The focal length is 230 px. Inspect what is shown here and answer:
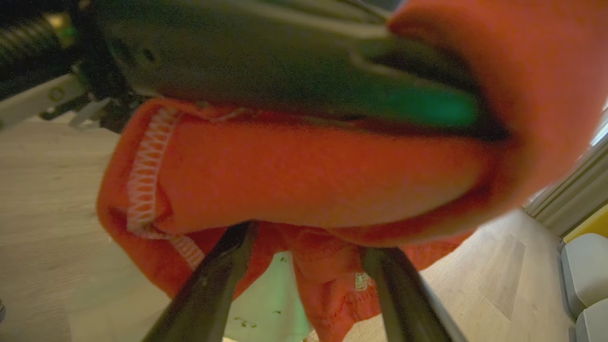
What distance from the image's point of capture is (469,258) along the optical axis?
4.003 feet

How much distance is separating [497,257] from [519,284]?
18.1 cm

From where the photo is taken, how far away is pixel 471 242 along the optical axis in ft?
4.54

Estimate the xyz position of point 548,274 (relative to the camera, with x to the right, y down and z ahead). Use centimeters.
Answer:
(163.0, 68.7, 148.8)

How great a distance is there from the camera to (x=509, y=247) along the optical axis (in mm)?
1586

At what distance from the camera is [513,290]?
112.5 cm

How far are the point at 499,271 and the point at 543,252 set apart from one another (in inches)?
40.88

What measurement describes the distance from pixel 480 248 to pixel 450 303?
713mm

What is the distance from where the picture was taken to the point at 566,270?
1562 millimetres

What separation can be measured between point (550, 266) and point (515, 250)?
366mm

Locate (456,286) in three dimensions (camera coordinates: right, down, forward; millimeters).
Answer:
(647, 486, 977)

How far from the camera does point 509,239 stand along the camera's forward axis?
5.685 ft

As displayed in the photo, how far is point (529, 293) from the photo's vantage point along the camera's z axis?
45.78 inches

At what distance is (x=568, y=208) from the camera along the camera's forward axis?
2.40 m

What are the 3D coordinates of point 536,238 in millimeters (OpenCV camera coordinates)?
(2074, 603, 2017)

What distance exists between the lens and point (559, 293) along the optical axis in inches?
52.01

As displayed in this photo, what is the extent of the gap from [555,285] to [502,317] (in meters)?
0.91
